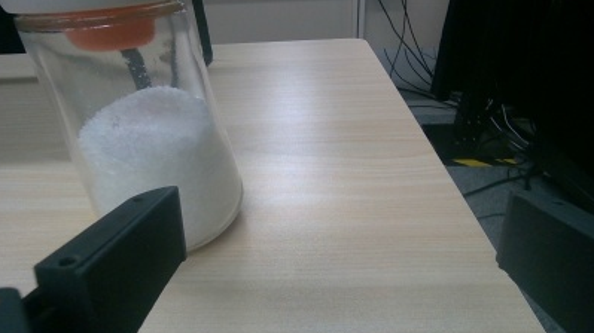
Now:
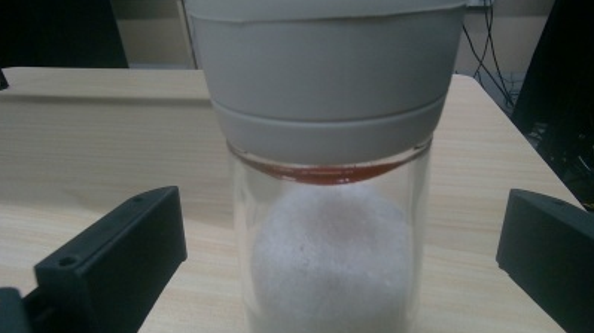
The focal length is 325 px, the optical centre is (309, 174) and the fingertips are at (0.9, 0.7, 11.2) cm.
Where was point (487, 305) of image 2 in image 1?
[352, 186]
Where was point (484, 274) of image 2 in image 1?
[354, 169]
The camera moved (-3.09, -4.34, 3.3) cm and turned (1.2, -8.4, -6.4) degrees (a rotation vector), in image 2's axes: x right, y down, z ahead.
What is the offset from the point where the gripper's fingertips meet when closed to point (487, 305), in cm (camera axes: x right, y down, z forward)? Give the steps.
Same point in image 1: (352, 186)
Lens distortion: small
With the camera's turn undone = (352, 186) rotated by (-1.2, 8.4, 6.4) degrees = (400, 201)
Parallax in y = 201 − 305 = -104 px
Pixels from centre = 201 − 174 = 27 px
Depth = (focal length × move down − pixels from centre × move ahead) ÷ parallax = (325 × (-4.34) − 27 × 3.3) ÷ (-104) = (-1410.5 − 89.1) ÷ (-104) = -1499.6 ÷ (-104) = 14.4 cm
Right of the camera = (x − centre x) × depth ÷ focal length = (487 − 309) × 14.4 ÷ 325 = 7.9 cm
Down from the camera = (y − centre y) × depth ÷ focal length = (305 − 174) × 14.4 ÷ 325 = 5.8 cm
From the fingertips = (right, down, depth) − fingertips = (7.9, 5.8, 14.4) − (0.9, 0.7, 11.2) = (7.0, 5.1, 3.2) cm
Between the fingers? no
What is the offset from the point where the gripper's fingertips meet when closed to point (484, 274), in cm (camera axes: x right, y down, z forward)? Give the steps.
Same point in image 1: (354, 169)
Lens distortion: small
With the camera's turn undone = (354, 169) rotated by (-1.2, 8.4, 6.4) degrees = (404, 184)
Parallax in y = 184 − 274 = -90 px
Pixels from centre = 184 − 174 = 10 px
Depth = (focal length × move down − pixels from centre × move ahead) ÷ parallax = (325 × (-4.34) − 10 × 3.3) ÷ (-90) = (-1410.5 − 33) ÷ (-90) = -1443.5 ÷ (-90) = 16.0 cm
Right of the camera = (x − centre x) × depth ÷ focal length = (484 − 309) × 16.0 ÷ 325 = 8.6 cm
Down from the camera = (y − centre y) × depth ÷ focal length = (274 − 174) × 16.0 ÷ 325 = 4.9 cm
From the fingertips = (right, down, depth) − fingertips = (8.6, 4.9, 16.0) − (0.9, 0.7, 11.2) = (7.7, 4.2, 4.8) cm
Between the fingers? no
